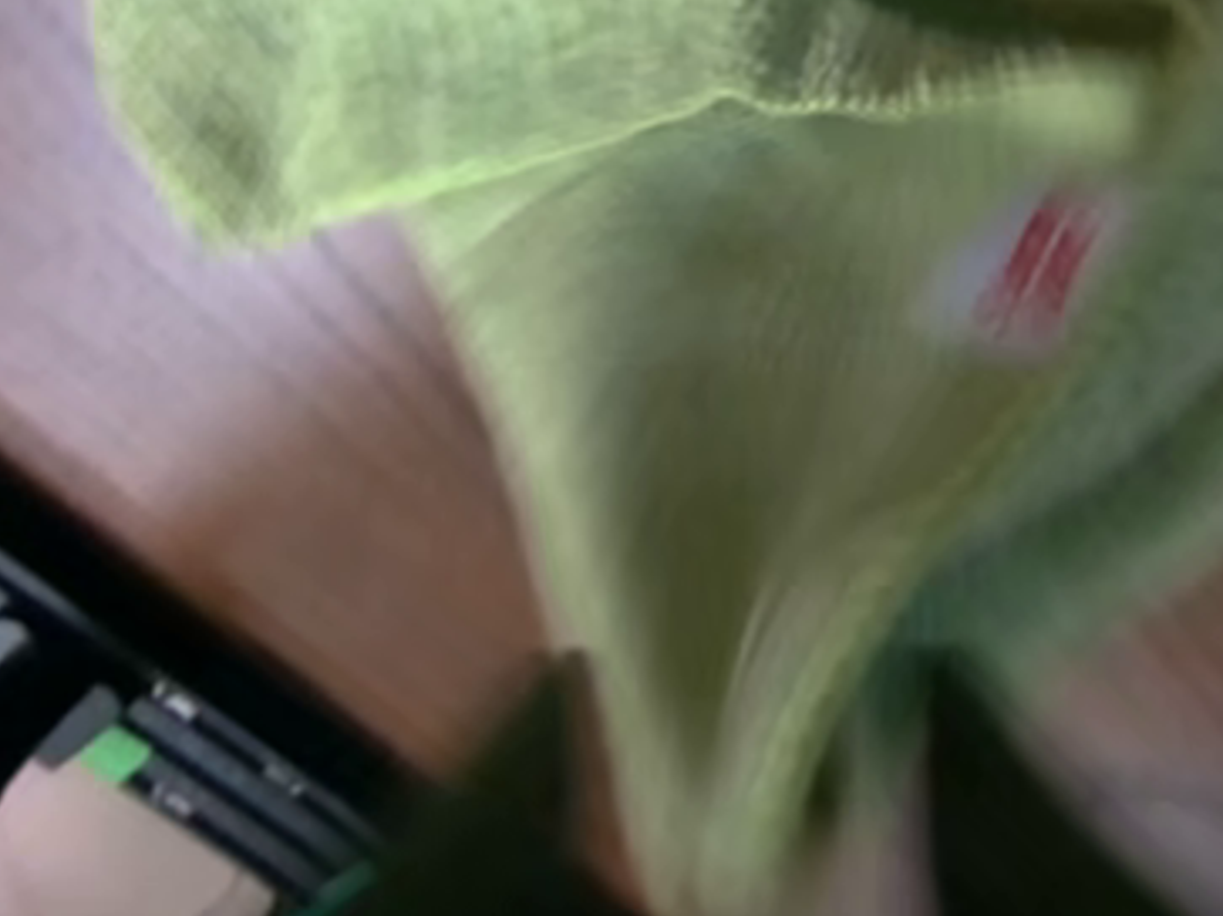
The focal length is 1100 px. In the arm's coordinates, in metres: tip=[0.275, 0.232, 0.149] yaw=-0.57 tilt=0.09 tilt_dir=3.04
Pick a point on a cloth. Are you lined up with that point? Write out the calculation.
Cloth: pixel (887, 193)
Spot straight below the gripper: (793, 159)
Offset right in the picture ~ 0.021 m
Offset up in the picture ~ -0.007 m
Picture right, in the arm's axes = (cos(yaw), sin(yaw)) = (cos(-0.57), sin(-0.57)) = (0.842, -0.540)
Picture up, in the arm's axes = (-sin(yaw), cos(yaw)) = (0.540, 0.842)
Move = offset right * picture right + offset up * picture up = 0.021 * (0.842, -0.540) + (-0.007) * (0.540, 0.842) = (0.014, -0.017) m
Target = tip + move = (0.275, 0.232) + (0.014, -0.017) = (0.289, 0.215) m
Length of the move = sqrt(0.014**2 + (-0.017)**2) = 0.022 m
Lined up (within 0.02 m)? 0.022 >= 0.02, so no
